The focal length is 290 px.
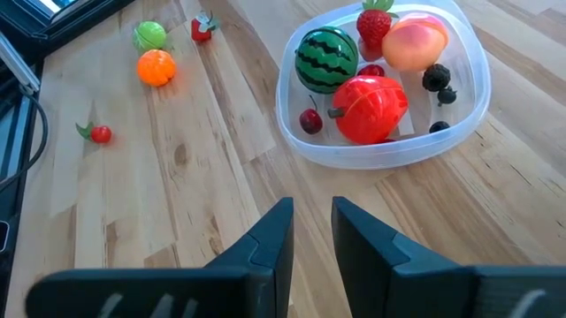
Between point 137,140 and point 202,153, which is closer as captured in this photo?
point 202,153

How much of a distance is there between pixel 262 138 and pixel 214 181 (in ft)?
0.231

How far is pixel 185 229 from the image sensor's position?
0.974ft

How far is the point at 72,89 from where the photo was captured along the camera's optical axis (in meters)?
0.521

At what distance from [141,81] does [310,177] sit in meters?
0.348

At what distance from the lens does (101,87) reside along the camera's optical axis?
49.1 cm

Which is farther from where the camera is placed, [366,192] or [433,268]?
[366,192]

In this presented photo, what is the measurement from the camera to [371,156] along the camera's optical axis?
252 millimetres

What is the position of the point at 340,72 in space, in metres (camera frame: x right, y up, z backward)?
(0.052, 0.085, -0.277)

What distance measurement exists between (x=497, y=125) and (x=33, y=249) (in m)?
0.536

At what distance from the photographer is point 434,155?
25.1 cm

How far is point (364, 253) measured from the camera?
7.2 centimetres

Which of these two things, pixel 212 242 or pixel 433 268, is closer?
pixel 433 268

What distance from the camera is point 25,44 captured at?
24.12 inches

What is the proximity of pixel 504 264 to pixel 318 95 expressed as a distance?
22.0 cm

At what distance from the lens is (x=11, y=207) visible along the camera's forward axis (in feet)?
1.352

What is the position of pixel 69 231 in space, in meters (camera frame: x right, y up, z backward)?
(-0.271, -0.088, -0.352)
